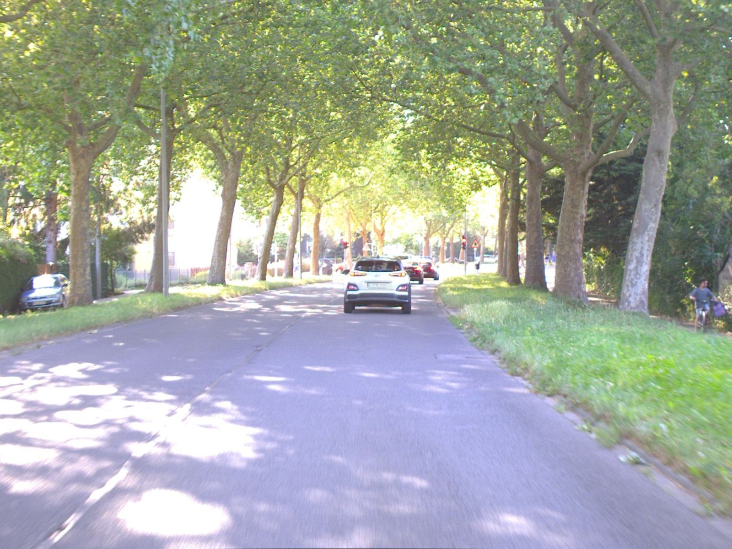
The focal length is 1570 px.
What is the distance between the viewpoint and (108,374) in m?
19.8

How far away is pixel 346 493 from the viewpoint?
1006cm

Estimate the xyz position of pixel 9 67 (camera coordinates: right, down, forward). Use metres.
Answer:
(-7.55, -4.37, 33.07)

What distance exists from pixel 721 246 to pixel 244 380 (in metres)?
36.5

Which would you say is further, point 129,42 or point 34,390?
point 129,42

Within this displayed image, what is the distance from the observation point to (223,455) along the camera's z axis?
1185cm

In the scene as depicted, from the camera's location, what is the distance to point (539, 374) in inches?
803

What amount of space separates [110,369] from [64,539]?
1249 cm

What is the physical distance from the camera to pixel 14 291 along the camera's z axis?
191 feet

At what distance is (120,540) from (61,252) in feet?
222

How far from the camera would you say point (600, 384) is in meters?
16.4

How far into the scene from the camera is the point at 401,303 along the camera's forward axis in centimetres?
4195

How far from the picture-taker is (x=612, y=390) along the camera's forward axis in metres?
16.1

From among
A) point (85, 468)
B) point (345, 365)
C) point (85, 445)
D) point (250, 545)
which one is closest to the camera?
point (250, 545)

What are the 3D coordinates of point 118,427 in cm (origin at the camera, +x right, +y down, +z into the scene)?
(-217, 133, 1372)

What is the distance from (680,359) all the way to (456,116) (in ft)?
137

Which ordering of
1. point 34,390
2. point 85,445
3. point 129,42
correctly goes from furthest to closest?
point 129,42
point 34,390
point 85,445

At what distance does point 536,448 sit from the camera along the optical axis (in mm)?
12593

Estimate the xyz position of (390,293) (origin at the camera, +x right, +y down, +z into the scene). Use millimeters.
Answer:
(633, 487, 41237)

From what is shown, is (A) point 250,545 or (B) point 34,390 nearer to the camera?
(A) point 250,545

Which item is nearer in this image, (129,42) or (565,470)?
(565,470)

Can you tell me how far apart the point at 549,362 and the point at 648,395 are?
4827 mm

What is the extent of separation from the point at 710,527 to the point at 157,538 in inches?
122
